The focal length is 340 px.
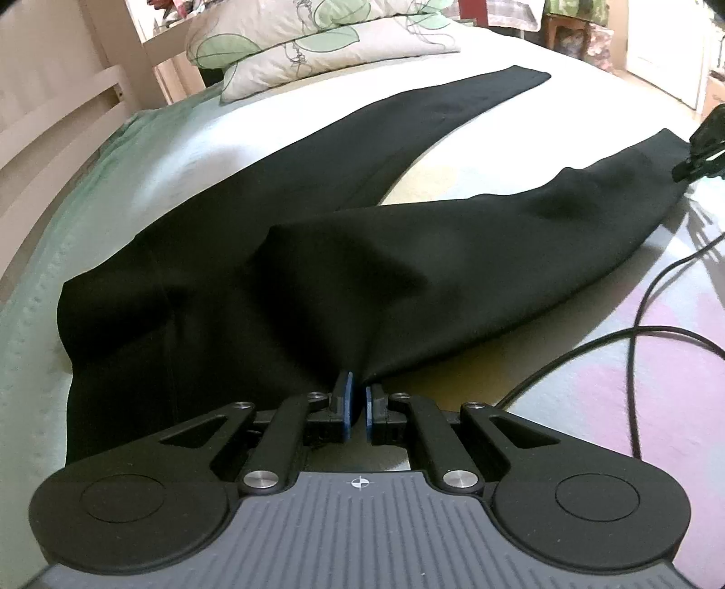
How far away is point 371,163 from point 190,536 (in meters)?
0.345

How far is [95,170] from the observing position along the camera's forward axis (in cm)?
60.7

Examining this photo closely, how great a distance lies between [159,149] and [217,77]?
57.6 centimetres

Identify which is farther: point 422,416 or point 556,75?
point 556,75

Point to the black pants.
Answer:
[281,271]

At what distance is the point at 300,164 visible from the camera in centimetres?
35.1

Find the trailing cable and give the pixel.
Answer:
[659, 328]

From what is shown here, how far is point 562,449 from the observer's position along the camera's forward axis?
61 millimetres

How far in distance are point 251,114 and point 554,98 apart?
546 mm

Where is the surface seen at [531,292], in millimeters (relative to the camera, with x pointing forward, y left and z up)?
(169, -93, 4)

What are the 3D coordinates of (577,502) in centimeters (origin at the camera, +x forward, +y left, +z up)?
(4.5, -4.0, -3.8)

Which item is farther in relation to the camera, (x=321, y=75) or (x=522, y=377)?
(x=321, y=75)

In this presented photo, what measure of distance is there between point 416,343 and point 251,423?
0.094 meters

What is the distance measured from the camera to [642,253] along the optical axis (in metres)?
0.199

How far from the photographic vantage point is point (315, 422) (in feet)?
0.303

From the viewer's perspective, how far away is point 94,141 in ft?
2.044

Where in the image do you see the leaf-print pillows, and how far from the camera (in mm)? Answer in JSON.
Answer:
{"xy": [316, 41], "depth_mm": 584}

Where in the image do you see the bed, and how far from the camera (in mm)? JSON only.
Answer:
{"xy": [204, 135], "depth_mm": 540}

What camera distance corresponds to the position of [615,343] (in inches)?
6.55

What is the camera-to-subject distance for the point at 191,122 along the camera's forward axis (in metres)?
0.644

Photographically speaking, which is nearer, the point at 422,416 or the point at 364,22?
the point at 422,416
